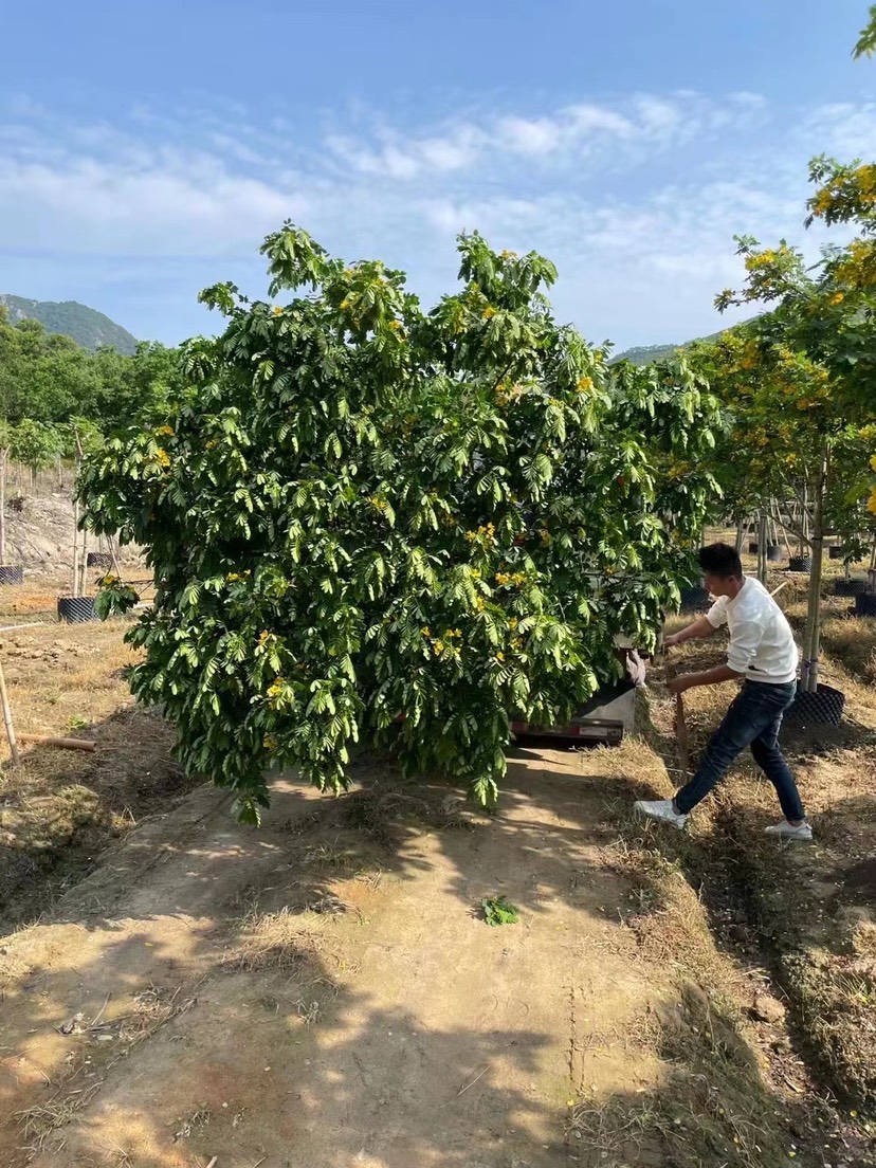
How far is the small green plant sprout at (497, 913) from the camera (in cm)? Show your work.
Edges: (480, 911), (518, 911)
True span ≈ 21.2 cm
Apparent span = 518 − 480 = 38 px
Focal length ≈ 760 px
Distance = focal length × true span / apparent span = 760 × 21.2 / 38 = 424.0 cm
